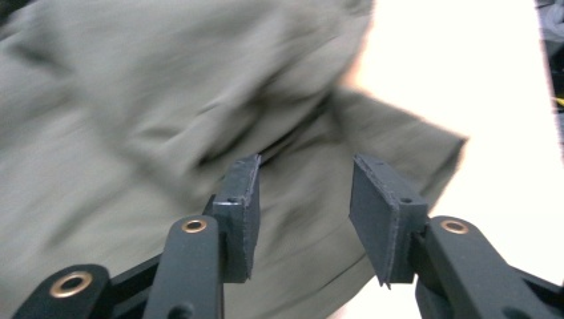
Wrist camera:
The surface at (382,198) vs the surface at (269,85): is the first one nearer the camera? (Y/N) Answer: Y
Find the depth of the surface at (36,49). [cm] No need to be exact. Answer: 20 centimetres
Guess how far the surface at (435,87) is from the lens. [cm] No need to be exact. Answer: 20 centimetres
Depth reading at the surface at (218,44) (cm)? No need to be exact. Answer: 18 centimetres
